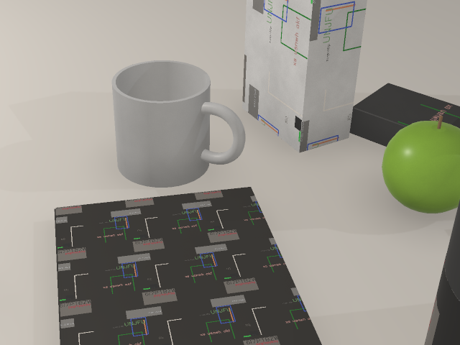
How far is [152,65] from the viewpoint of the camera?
0.61 meters

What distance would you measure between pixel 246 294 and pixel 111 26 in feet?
1.69

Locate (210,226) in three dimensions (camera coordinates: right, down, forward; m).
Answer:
(-0.014, 0.040, 0.528)

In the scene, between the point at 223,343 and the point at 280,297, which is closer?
the point at 223,343

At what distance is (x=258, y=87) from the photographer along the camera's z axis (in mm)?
674

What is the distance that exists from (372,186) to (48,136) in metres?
0.29

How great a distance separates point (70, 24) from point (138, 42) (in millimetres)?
102

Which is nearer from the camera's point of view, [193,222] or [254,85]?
[193,222]

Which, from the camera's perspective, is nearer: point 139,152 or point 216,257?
point 216,257

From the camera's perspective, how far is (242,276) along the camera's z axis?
19.01 inches

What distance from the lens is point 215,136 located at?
664 mm

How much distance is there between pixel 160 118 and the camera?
0.56 m

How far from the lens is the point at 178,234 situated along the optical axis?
519 mm

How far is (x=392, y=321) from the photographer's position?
18.43 inches

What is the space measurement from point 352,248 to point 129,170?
19.4cm

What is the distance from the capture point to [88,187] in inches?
23.18

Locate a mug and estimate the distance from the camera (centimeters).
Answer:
(168, 127), 56.2 centimeters

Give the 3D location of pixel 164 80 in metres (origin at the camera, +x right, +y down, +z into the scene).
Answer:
(-0.056, -0.079, 0.623)
